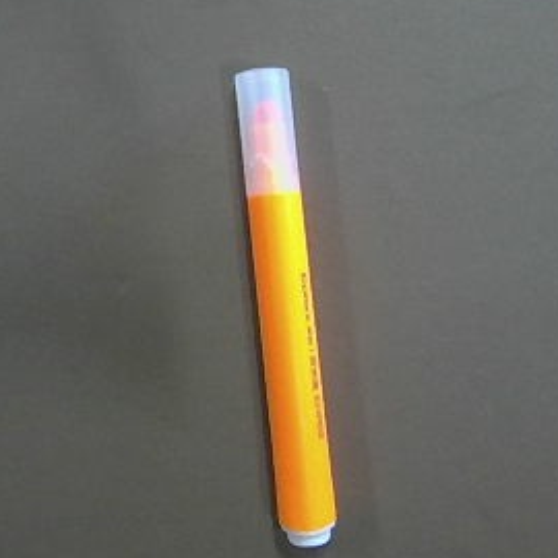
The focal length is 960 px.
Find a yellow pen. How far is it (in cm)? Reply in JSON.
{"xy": [290, 346], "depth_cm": 26.8}
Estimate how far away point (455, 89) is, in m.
0.279
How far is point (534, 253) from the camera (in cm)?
27.4
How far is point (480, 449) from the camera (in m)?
0.272
